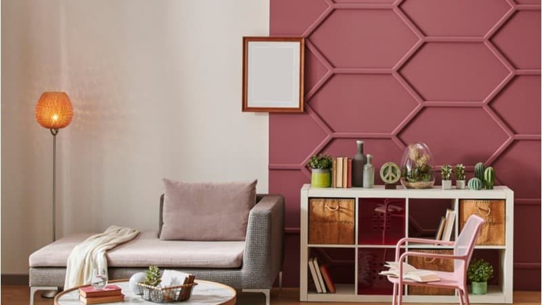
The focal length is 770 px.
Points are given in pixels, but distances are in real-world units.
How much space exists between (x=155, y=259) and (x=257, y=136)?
1.28 metres

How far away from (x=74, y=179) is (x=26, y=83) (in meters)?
0.74

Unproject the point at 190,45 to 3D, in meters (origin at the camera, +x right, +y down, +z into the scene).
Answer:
(-0.56, -0.73, 5.29)

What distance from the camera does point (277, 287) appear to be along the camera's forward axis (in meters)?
5.27

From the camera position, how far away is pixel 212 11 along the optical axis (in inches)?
208

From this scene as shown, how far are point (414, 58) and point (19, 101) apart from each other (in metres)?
2.74

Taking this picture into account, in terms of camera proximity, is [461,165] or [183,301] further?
[461,165]

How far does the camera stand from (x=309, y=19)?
5.23 m

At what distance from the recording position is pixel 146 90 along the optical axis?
5309 millimetres

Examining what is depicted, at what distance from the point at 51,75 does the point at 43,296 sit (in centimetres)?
150

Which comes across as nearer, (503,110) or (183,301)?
(183,301)

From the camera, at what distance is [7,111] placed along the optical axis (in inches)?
210

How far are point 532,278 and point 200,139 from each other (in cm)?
246

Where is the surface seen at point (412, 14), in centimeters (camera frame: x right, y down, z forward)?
(96, -94, 521)

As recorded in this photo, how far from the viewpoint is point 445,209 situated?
5215mm

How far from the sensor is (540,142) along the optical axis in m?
5.21

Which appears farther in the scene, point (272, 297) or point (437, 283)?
point (272, 297)

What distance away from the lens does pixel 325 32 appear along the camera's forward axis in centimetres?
523

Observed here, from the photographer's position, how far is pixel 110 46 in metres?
5.30

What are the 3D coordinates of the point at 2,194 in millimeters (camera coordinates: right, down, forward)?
(-1871, 295, 5348)

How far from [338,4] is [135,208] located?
1982 millimetres
